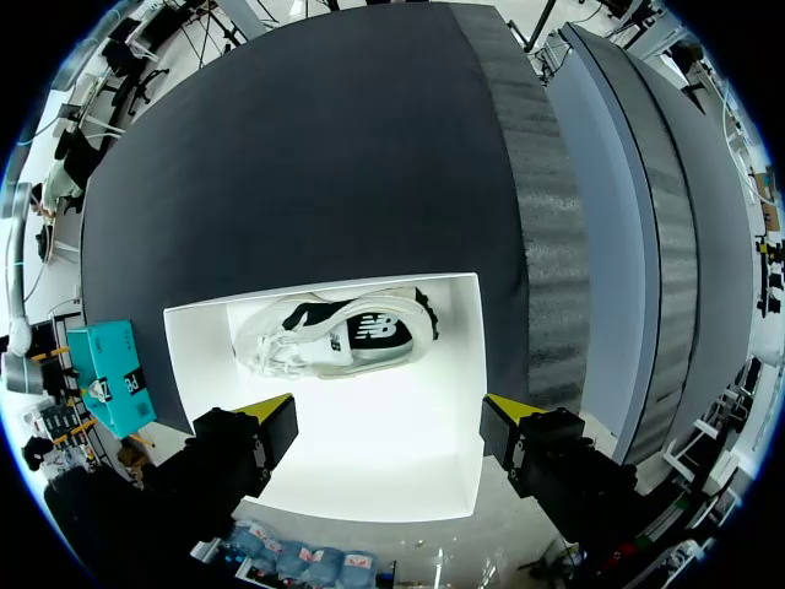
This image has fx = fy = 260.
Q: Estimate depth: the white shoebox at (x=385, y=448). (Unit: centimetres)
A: 38
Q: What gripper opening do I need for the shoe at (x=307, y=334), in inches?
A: 4
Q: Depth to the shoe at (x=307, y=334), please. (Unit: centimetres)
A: 29
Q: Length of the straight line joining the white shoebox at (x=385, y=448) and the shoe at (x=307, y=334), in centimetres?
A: 24
